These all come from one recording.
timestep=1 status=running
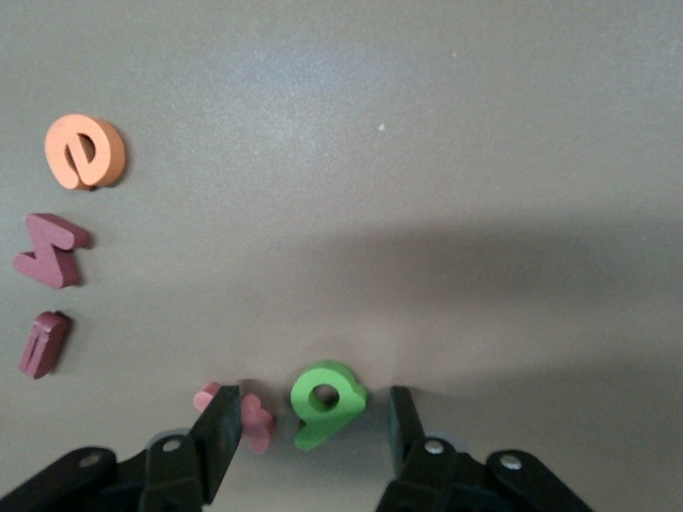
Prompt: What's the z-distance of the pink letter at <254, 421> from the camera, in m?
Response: 0.156 m.

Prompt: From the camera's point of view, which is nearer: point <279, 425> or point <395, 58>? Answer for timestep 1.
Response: Point <395, 58>.

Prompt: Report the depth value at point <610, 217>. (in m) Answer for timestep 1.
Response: 0.134 m.

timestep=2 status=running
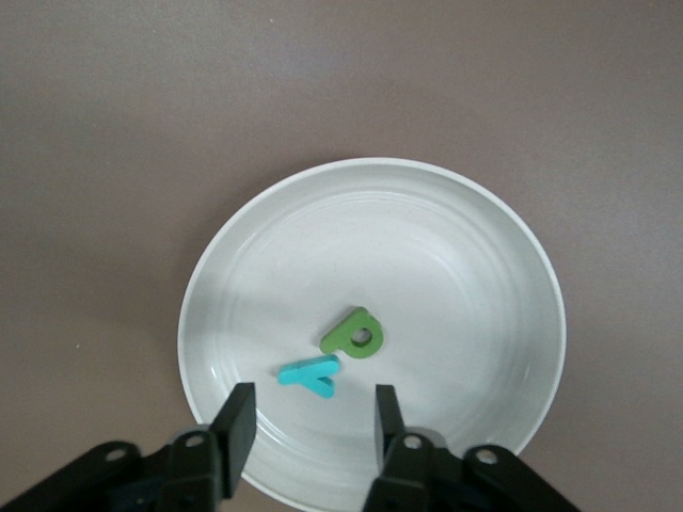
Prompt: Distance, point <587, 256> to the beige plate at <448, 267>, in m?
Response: 0.080 m.

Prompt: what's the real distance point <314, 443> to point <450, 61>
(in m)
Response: 0.223 m.

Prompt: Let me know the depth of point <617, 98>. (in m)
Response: 0.211 m.

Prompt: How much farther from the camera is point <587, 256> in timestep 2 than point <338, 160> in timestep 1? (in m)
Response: 0.087 m.

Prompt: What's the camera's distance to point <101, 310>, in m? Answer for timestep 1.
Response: 0.163 m.

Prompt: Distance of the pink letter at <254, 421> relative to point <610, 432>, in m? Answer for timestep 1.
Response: 0.129 m.

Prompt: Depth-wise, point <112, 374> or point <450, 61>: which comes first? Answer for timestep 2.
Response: Point <450, 61>.

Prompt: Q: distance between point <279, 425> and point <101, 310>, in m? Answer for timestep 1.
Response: 0.085 m.

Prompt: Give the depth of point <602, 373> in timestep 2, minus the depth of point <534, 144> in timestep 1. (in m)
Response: 0.110 m.

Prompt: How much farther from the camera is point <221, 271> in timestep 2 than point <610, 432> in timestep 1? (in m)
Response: 0.062 m.

